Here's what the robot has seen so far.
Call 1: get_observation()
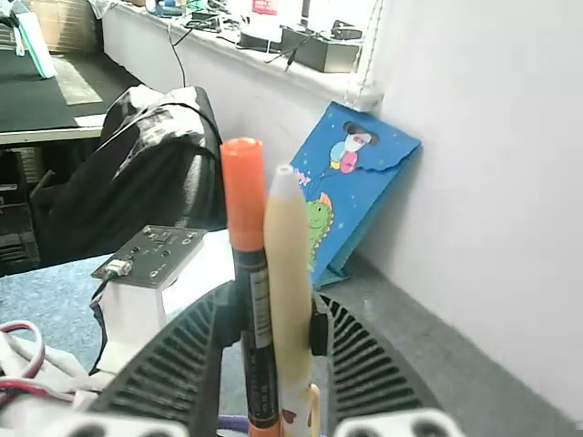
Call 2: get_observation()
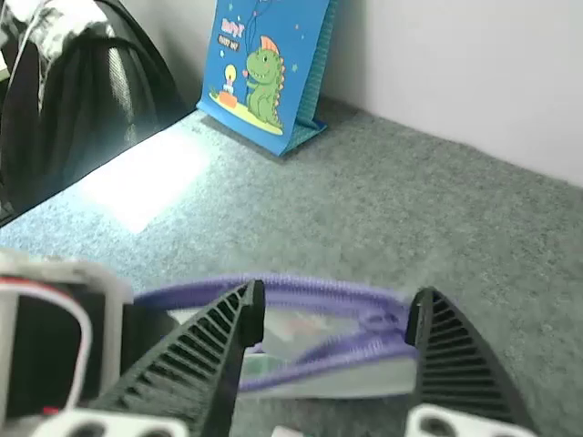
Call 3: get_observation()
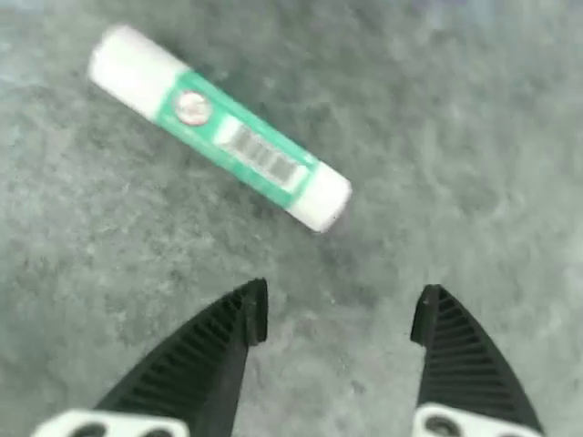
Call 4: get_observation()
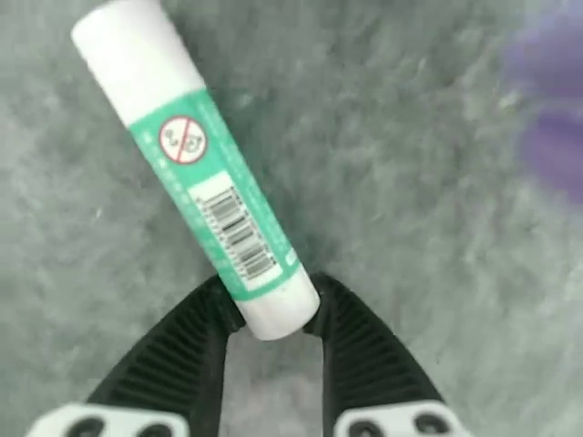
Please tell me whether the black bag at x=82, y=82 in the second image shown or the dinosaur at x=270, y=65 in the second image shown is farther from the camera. The black bag
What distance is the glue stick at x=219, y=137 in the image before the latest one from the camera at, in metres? 0.118 m
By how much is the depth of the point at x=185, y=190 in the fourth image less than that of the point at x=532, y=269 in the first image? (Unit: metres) 0.381 m
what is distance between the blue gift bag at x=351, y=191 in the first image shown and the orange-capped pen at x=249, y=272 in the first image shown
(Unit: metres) 0.492 m
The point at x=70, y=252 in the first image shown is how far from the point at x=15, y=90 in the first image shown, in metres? 0.634 m
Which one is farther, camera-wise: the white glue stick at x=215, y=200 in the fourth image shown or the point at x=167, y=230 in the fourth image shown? The point at x=167, y=230 in the fourth image shown
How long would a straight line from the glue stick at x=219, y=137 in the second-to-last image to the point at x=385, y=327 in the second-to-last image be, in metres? 0.098 m
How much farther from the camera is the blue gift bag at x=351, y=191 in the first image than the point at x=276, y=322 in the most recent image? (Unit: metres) 0.493 m
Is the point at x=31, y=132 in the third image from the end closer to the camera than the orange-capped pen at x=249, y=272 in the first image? No
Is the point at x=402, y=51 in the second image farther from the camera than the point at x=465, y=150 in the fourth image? Yes
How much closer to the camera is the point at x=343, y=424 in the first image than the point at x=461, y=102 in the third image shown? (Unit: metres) 0.061 m
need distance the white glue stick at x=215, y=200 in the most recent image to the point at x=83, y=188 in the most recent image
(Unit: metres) 0.046 m
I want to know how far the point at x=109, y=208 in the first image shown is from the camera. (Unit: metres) 0.736 m
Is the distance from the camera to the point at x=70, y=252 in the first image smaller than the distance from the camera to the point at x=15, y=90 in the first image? Yes
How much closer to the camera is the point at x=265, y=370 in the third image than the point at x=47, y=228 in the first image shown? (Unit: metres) 0.619 m
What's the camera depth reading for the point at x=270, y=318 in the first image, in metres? 0.121 m
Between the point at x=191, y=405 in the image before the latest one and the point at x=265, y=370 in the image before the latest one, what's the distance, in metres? 0.090 m
